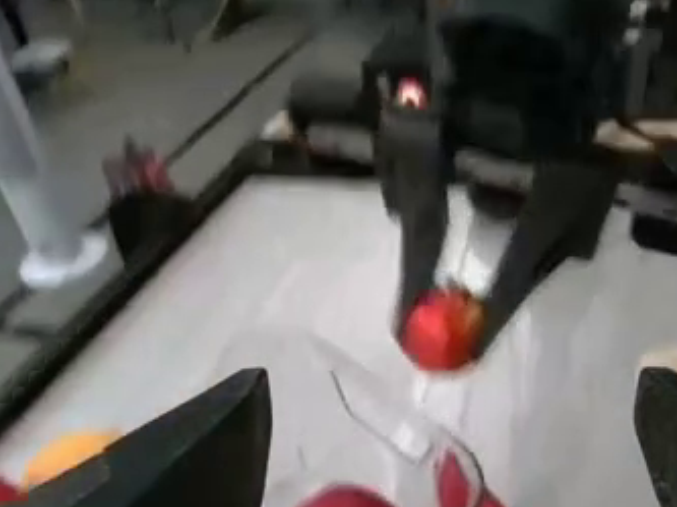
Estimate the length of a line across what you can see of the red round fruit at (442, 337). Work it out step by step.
Real size: about 2.7 cm
Edges: (442, 292), (442, 369)
Size in the image = 369 - 292 = 77 px
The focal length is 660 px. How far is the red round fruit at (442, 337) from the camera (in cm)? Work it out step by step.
Distance from the camera = focal length * real size / size in the image = 660 * 2.7 / 77 = 23.1 cm
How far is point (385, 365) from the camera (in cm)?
50.1
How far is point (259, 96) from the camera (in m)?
3.480
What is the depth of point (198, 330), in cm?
55.5
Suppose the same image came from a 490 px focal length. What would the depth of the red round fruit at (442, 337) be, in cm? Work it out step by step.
Distance from the camera = focal length * real size / size in the image = 490 * 2.7 / 77 = 17.2 cm
